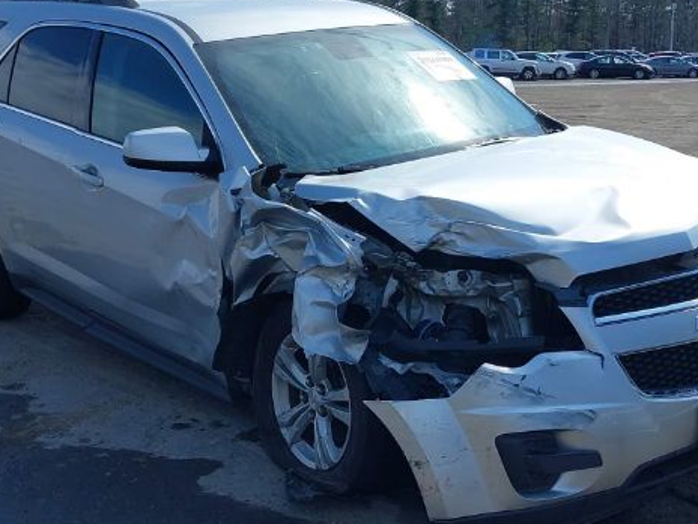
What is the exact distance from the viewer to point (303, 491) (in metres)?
4.33

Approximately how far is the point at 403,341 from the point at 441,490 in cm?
54

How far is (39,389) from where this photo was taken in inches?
232

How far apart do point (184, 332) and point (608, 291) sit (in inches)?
82.0

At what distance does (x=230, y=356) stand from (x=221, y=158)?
2.78ft

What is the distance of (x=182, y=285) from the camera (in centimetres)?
488

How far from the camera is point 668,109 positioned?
1142 inches

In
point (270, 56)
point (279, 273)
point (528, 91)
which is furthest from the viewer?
point (528, 91)

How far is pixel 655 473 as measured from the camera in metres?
3.77

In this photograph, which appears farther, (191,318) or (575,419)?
(191,318)

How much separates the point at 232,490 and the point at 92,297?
163 cm

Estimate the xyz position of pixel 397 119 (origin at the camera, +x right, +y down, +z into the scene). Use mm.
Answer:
(227, -659, 5049)

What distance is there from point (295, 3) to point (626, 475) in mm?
3270

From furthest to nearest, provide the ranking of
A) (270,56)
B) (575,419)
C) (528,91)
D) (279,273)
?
(528,91)
(270,56)
(279,273)
(575,419)

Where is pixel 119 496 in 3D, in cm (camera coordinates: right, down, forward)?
(-97, 99, 453)

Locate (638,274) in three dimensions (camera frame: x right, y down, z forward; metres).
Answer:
(1.02, 0.05, 3.81)

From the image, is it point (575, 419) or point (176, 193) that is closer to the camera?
point (575, 419)

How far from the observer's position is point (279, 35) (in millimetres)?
5340

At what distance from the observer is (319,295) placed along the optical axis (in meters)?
4.01

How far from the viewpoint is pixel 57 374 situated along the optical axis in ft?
20.1

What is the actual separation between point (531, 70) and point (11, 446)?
5685 cm

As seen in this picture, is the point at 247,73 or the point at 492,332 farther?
the point at 247,73

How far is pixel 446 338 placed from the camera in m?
3.87
